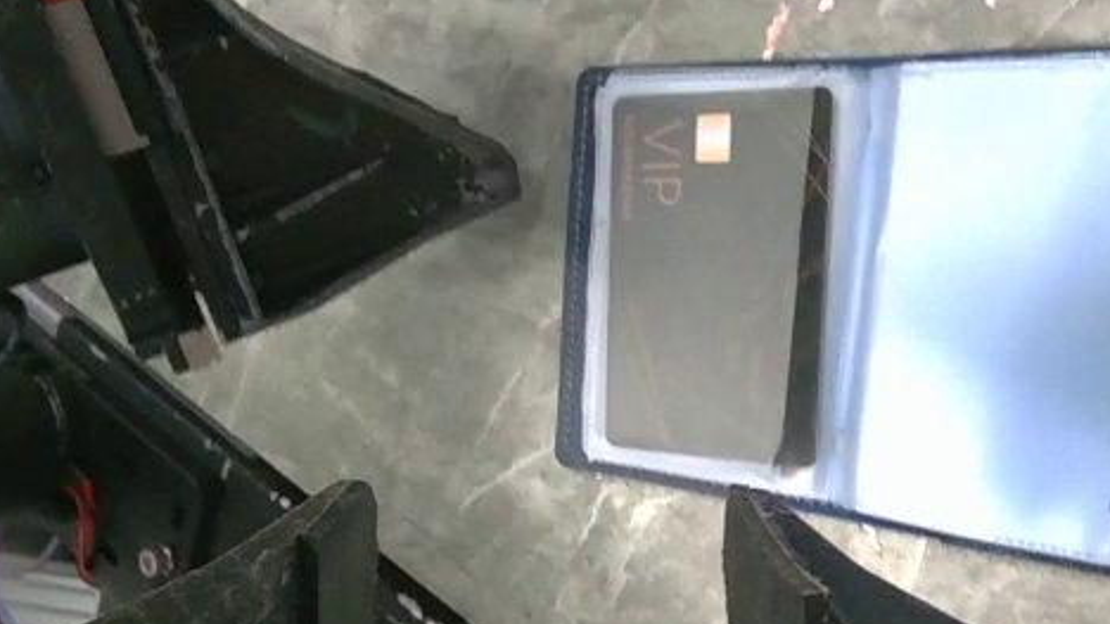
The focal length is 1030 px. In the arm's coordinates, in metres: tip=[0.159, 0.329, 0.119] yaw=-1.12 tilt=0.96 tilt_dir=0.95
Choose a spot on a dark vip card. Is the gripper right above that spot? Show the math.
Dark vip card: at (726, 153)
Spot straight below the gripper: (832, 439)
Error right in the picture ≈ -0.026 m
Error up in the picture ≈ 0.067 m
Picture right, in the arm's axes = (cos(yaw), sin(yaw)) = (cos(-1.12), sin(-1.12)) = (0.436, -0.900)
Picture up, in the arm's axes = (-sin(yaw), cos(yaw)) = (0.900, 0.436)
Move = error right * picture right + error up * picture up = -0.026 * (0.436, -0.900) + 0.067 * (0.900, 0.436) = (0.049, 0.053) m
Goal = tip + move = (0.159, 0.329) + (0.049, 0.053) = (0.208, 0.382) m
Length of the move = sqrt(0.049^2 + 0.053^2) = 0.072 m
Lined up (within 0.02 m)? 0.072 >= 0.02, so no
